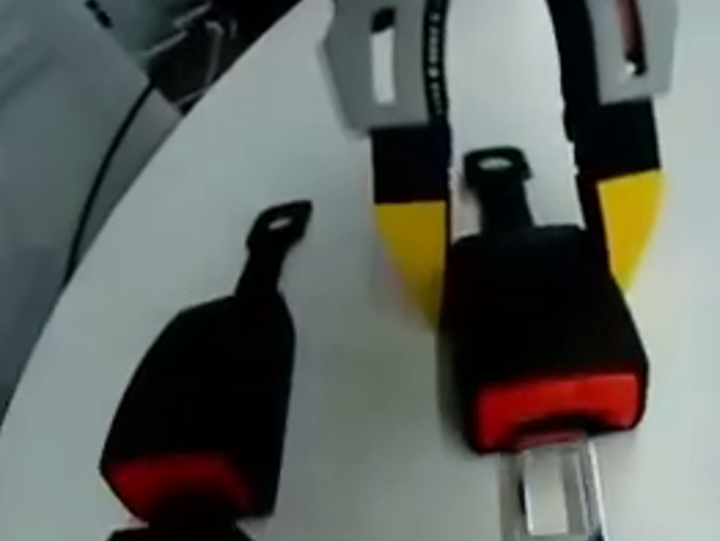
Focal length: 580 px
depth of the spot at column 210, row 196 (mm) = 317
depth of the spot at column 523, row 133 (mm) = 291
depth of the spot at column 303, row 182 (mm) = 298
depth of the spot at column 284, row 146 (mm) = 340
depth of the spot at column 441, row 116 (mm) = 159
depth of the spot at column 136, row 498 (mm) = 148
